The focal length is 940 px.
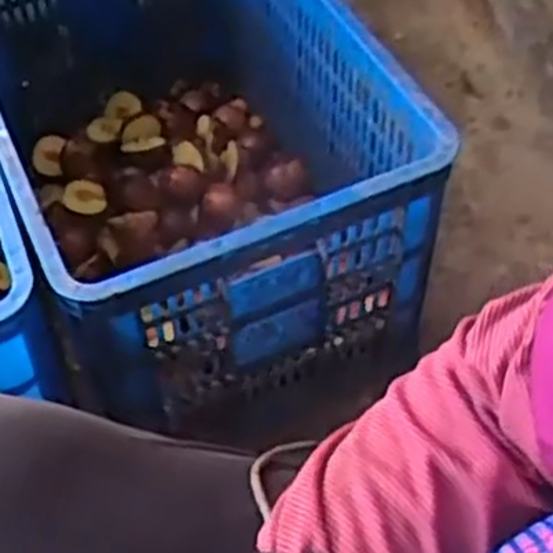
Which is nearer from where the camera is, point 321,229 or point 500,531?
point 500,531

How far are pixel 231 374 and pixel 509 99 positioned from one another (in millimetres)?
608

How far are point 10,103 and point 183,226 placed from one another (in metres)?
0.31

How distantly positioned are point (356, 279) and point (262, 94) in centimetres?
42.2

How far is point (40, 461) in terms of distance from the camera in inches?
19.57

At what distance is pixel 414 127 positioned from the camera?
0.89 m

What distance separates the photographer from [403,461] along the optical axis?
1.291ft

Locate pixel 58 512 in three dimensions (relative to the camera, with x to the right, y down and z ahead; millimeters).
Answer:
(-117, 126, 494)

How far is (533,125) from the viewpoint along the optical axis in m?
1.25

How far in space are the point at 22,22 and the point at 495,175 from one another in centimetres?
62.5

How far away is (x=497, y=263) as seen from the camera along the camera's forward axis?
1144mm

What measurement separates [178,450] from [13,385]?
36.4 cm

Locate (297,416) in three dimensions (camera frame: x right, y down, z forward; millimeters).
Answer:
(21, 152, 1034)

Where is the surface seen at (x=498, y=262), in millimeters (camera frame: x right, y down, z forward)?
(257, -18, 1144)

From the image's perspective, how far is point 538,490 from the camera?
0.39m

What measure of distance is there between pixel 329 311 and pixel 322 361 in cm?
7.8

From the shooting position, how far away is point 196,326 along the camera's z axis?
861 millimetres

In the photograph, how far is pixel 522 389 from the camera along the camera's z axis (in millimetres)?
371

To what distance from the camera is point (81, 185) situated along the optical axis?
114.0 cm
